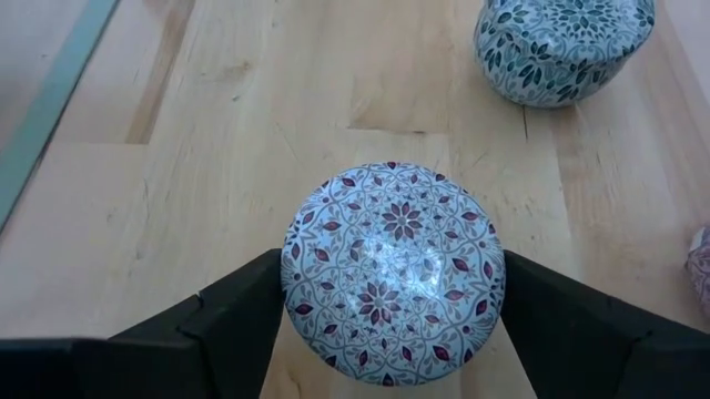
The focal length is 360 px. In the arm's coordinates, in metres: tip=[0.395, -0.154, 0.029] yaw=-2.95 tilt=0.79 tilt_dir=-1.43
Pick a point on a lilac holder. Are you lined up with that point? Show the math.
Lilac holder: at (391, 272)
Spot straight below the gripper: (391, 265)
Error right in the picture ≈ -0.002 m
Error up in the picture ≈ -0.006 m
Picture right, in the arm's axes = (cos(yaw), sin(yaw)) = (cos(-2.95), sin(-2.95)) = (-0.982, -0.190)
Picture up, in the arm's axes = (-sin(yaw), cos(yaw)) = (0.190, -0.982)
Move = error right × picture right + error up × picture up = -0.002 × (-0.982, -0.190) + (-0.006) × (0.190, -0.982) = (0.001, 0.006) m
Target = tip + move = (0.395, -0.154) + (0.001, 0.006) = (0.396, -0.148) m
Distance to move = √(0.001² + 0.006²) = 0.006 m
Lined up (within 0.02 m)? 0.006 < 0.02, so yes
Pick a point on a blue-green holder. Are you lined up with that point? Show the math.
Blue-green holder: at (560, 44)
Spot straight below the gripper: (391, 265)
Error right in the picture ≈ 0.062 m
Error up in the picture ≈ 0.076 m
Picture right, in the arm's axes = (cos(yaw), sin(yaw)) = (cos(-2.95), sin(-2.95)) = (-0.982, -0.190)
Picture up, in the arm's axes = (-sin(yaw), cos(yaw)) = (0.190, -0.982)
Move = error right × picture right + error up × picture up = 0.062 × (-0.982, -0.190) + 0.076 × (0.190, -0.982) = (-0.046, -0.086) m
Target = tip + move = (0.395, -0.154) + (-0.046, -0.086) = (0.349, -0.240) m
Distance to move = √((-0.046)² + (-0.086)²) = 0.098 m
Lined up (within 0.02 m)? 0.098 ≥ 0.02, so no
